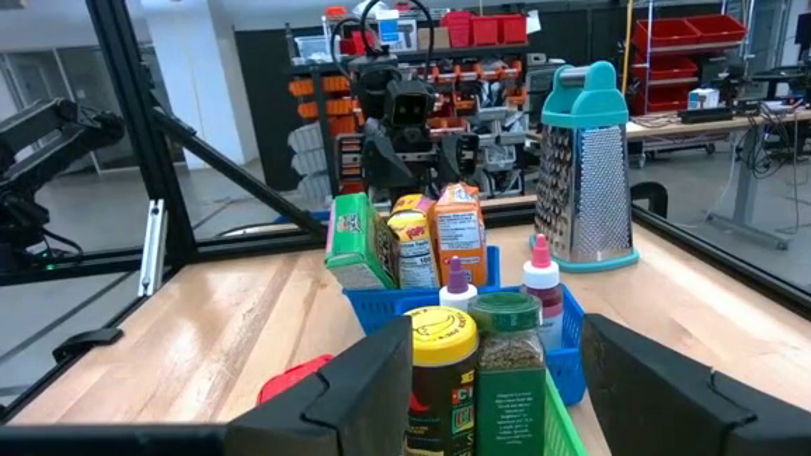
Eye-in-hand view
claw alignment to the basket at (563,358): 3in to the right / 5in down
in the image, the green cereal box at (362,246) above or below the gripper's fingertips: Above
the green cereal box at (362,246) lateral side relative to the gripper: Left
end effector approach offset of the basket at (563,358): 7in
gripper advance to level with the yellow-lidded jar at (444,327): 5in
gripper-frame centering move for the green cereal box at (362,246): 3in to the left / 3in down
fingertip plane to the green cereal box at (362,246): 11in
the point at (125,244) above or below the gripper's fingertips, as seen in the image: Above
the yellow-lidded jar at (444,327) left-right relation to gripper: Left
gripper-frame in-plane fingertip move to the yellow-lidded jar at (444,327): 1in to the left / 3in down
